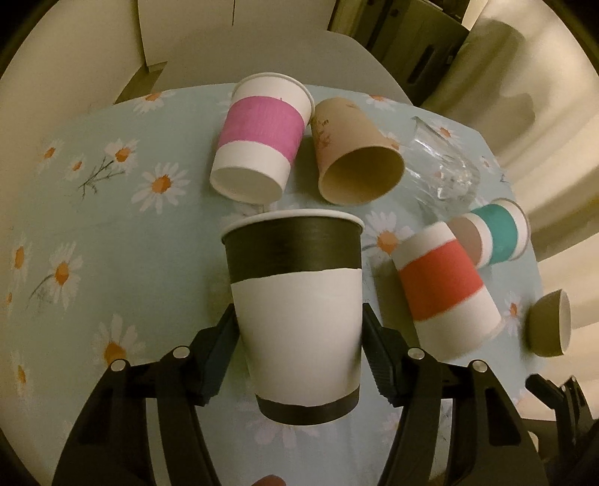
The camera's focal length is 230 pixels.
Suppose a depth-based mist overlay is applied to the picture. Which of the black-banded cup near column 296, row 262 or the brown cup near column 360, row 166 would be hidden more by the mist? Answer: The brown cup.
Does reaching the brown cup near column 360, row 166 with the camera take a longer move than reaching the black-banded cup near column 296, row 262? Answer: Yes.
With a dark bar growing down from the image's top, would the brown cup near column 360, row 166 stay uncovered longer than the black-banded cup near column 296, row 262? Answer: No.
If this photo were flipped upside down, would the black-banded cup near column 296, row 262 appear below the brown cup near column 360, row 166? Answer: No.
